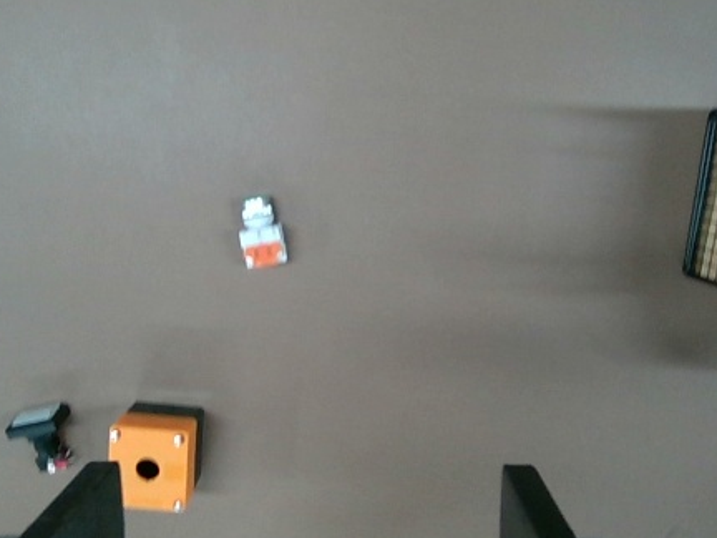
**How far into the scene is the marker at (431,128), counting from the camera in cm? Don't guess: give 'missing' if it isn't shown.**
missing

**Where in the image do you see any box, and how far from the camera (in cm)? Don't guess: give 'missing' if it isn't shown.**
(156,459), 57.9 centimetres

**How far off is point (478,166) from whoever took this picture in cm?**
60.1 centimetres

